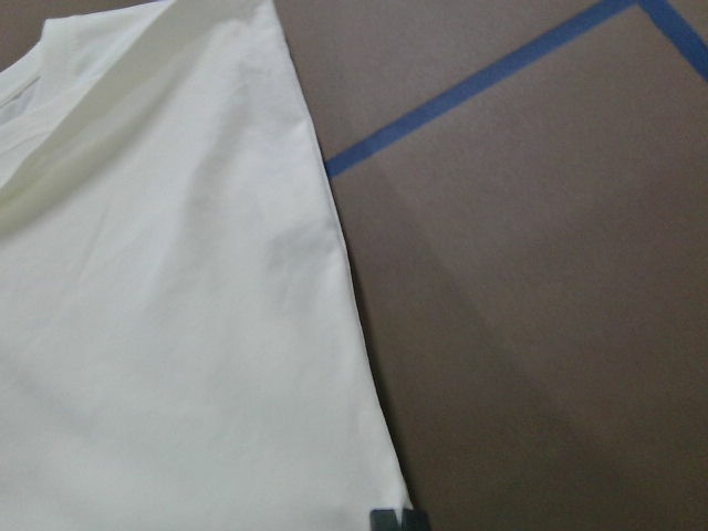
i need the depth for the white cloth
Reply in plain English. The distance from the camera to the white cloth comes out to 23.9 centimeters.
